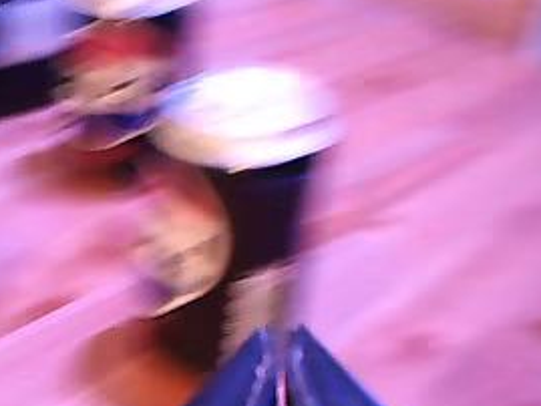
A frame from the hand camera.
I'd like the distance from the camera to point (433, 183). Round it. That's 55 centimeters.
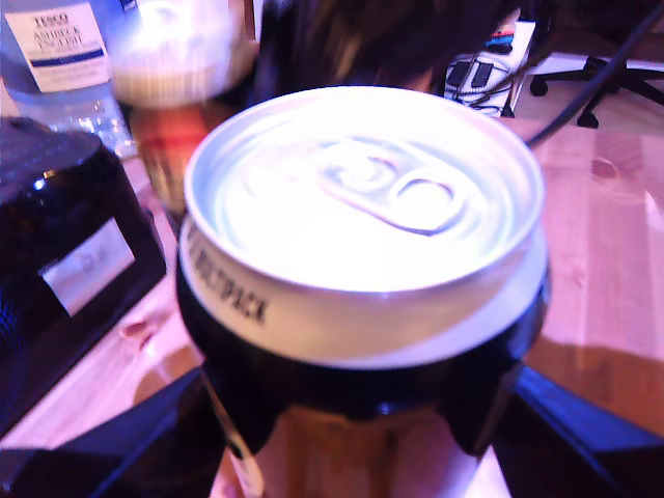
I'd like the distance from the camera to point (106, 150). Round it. That's 33 centimeters.
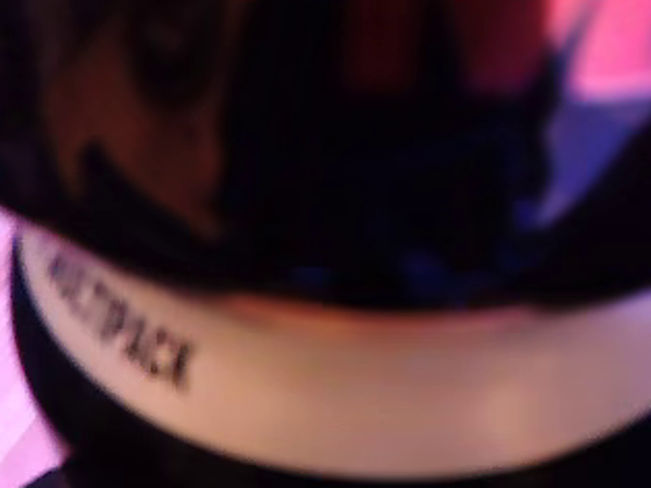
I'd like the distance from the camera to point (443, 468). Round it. That's 6 centimeters.
